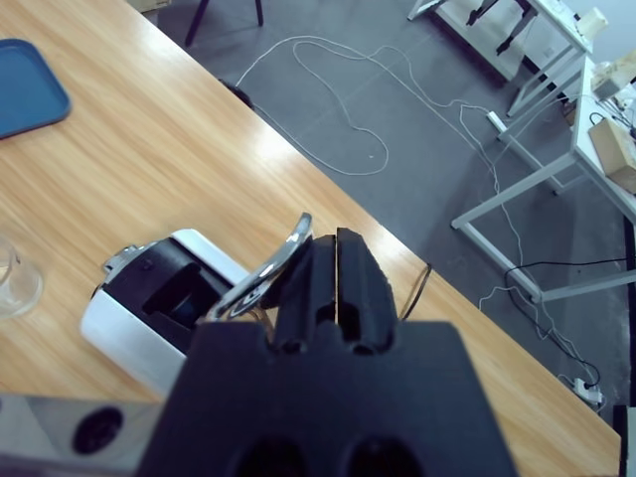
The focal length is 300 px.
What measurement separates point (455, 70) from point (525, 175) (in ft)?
3.916

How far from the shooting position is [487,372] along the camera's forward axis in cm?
54.3

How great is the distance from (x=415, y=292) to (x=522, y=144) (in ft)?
9.327

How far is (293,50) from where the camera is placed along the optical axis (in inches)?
74.87

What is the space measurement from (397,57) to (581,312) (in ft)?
7.852

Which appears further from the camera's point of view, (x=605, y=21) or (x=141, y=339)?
(x=605, y=21)

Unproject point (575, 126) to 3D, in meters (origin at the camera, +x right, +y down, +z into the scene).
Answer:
(1.133, -0.572, 1.314)

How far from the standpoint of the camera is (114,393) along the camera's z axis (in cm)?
32.2

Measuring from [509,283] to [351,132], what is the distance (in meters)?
1.375

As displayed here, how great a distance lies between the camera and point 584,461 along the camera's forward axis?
55.5cm

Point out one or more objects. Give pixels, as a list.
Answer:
- shiny silver lever (260, 272)

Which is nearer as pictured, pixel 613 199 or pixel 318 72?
pixel 613 199

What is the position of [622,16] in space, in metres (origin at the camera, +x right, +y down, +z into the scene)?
(2.828, -2.256, 2.576)

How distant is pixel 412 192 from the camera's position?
1839 mm

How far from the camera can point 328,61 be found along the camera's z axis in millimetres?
2010

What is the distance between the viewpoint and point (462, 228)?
183.0cm

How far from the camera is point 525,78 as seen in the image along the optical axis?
3434mm

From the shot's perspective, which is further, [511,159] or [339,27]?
[511,159]
